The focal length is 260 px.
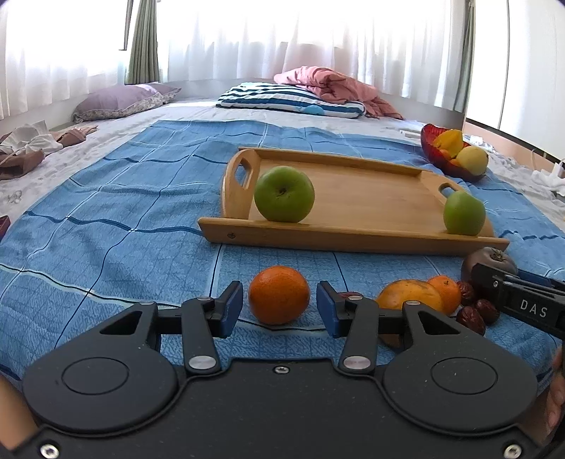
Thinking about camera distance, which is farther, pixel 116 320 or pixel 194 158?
pixel 194 158

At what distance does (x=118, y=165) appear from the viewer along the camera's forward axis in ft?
1.33

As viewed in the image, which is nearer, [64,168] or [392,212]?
[392,212]

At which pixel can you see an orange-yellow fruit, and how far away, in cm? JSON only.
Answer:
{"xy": [409, 294], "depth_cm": 14.9}

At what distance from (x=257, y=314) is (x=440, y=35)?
2149 mm

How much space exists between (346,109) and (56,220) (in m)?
1.16

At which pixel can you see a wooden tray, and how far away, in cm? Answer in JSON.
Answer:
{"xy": [353, 240], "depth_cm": 24.4}

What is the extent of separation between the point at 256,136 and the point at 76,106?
1.16 meters

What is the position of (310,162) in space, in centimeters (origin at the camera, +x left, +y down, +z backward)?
(-5.1, -10.5, -45.3)

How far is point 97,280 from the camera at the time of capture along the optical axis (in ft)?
0.59

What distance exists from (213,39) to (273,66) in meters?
0.45

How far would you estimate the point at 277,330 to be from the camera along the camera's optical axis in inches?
6.51

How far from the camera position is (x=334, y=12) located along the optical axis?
4.250 ft

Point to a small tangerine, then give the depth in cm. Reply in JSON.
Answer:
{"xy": [445, 288], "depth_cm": 17.3}

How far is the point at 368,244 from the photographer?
9.71 inches

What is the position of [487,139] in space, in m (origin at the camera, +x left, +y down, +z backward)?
(-1.287, -0.516, -1.208)

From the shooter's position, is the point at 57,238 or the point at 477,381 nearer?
the point at 477,381

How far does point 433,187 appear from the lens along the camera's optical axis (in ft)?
1.33

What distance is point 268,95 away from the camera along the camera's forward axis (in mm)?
1122

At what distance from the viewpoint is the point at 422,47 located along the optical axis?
1355 millimetres

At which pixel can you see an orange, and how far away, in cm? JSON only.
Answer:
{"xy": [278, 307], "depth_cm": 15.1}
